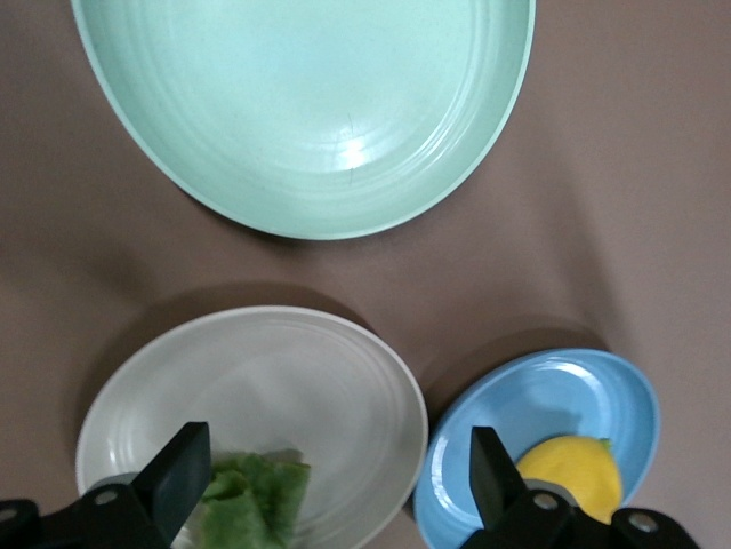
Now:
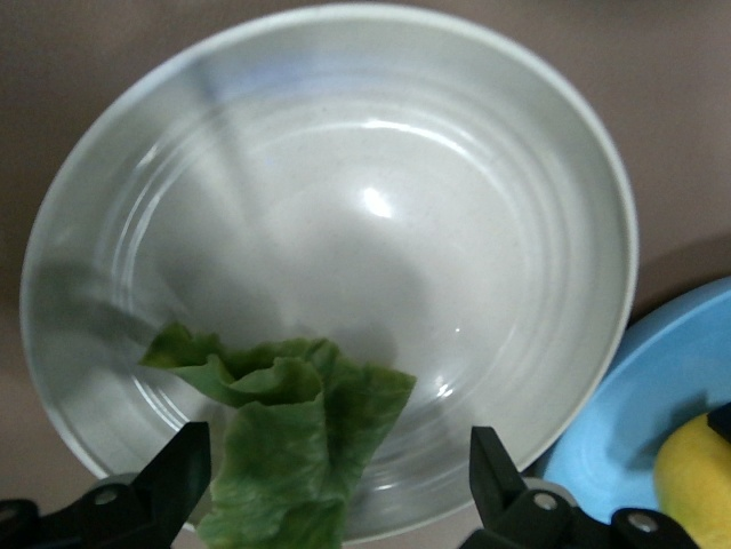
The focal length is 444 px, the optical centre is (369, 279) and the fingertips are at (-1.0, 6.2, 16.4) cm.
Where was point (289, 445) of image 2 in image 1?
[236, 523]
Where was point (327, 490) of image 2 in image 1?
[267, 544]
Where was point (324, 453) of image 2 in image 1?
[260, 523]
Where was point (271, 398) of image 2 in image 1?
[221, 497]
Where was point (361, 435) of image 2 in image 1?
[284, 507]
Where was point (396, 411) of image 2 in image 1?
[301, 490]
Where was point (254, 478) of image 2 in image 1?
[221, 546]
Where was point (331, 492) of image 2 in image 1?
[271, 545]
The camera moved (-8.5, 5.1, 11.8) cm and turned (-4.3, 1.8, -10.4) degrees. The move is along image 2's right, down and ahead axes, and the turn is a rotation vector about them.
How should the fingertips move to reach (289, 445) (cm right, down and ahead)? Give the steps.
Same point in image 1: (236, 523)
Lens distortion: small
With the camera's turn undone = (236, 523) rotated by (4.3, -1.8, 10.4) degrees = (188, 456)
Shift in x = 188 - 289 = -101 px
Pixels from centre = 188 - 369 = -181 px
Depth = (focal length * move right - pixels from centre * move ahead) / shift = (444 * (-8.5) - (-181) * 11.8) / (-101) = (-3774 - (-2135.8)) / (-101) = -1638.2 / (-101) = 16.2 cm
Right of the camera = (x - centre x) * depth / focal length = (289 - 369) * 16.2 / 444 = -2.9 cm
Down from the camera = (y - centre y) * depth / focal length = (445 - 279) * 16.2 / 444 = 6.1 cm
Offset = (right, down, depth) - fingertips = (-2.9, 6.1, 16.2) - (-1.0, 6.2, 16.4) = (-1.9, -0.1, -0.2) cm
Between the fingers? yes
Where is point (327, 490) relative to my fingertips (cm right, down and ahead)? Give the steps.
Same point in image 1: (267, 544)
Lens distortion: small
With the camera's turn undone = (267, 544) rotated by (4.3, -1.8, 10.4) degrees = (215, 480)
Shift in x = 215 - 327 = -112 px
Pixels from centre = 215 - 369 = -154 px
Depth = (focal length * move right - pixels from centre * move ahead) / shift = (444 * (-8.5) - (-154) * 11.8) / (-112) = (-3774 - (-1817.2)) / (-112) = -1956.8 / (-112) = 17.5 cm
Right of the camera = (x - centre x) * depth / focal length = (327 - 369) * 17.5 / 444 = -1.7 cm
Down from the camera = (y - centre y) * depth / focal length = (490 - 279) * 17.5 / 444 = 8.3 cm
Offset = (right, down, depth) - fingertips = (-1.7, 8.3, 17.5) - (-1.0, 6.2, 16.4) = (-0.7, 2.1, 1.1) cm
Between the fingers? no
